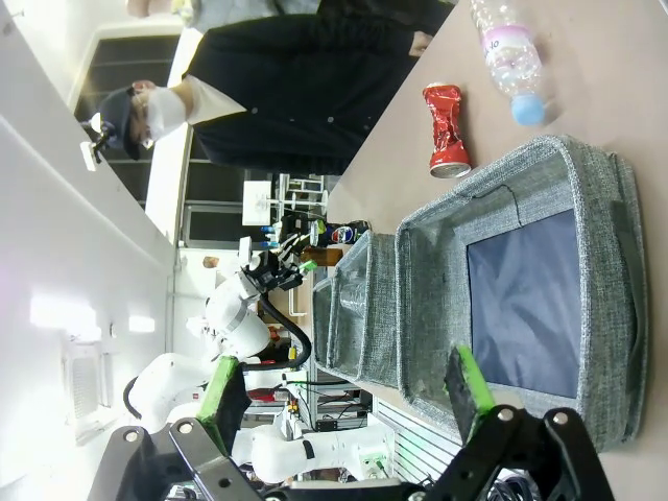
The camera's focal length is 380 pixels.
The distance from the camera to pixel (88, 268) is 2.70 m.
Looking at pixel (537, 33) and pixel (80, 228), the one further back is pixel (80, 228).
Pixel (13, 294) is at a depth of 1.69 m.
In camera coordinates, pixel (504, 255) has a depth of 0.37 m.
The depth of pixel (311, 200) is 5.30 m.
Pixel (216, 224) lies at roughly 5.43 m from the camera.
